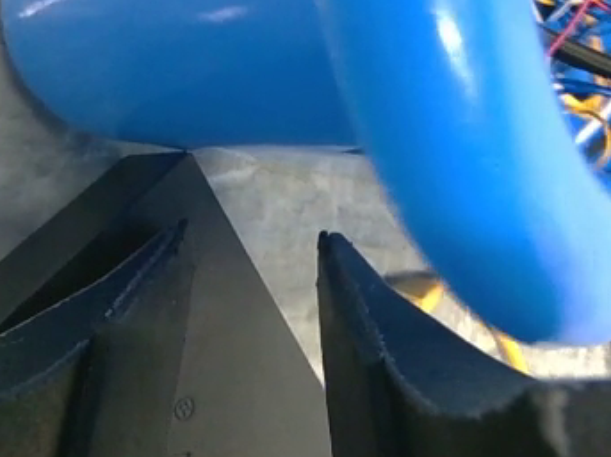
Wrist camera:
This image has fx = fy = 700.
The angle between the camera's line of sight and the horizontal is 41°.
